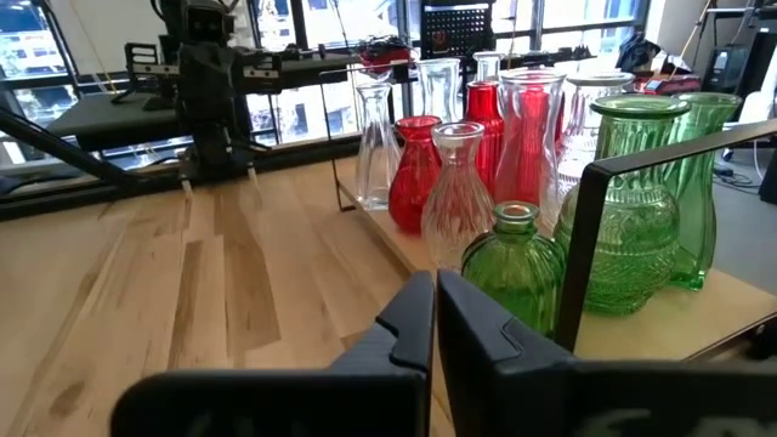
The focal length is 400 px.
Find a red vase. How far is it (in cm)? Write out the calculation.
Pixel: (414, 180)
Edge pixels: (409, 232), (421, 117)
Apparent span = √((421 − 409)² + (232 − 117)²) = 116 px
Actual span ≈ 10.6 cm
Depth = focal length × actual span / apparent span = 400 × 10.6 / 116 = 36.6 cm
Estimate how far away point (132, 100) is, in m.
1.128
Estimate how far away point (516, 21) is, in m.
3.886
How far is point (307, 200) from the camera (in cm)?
58.3
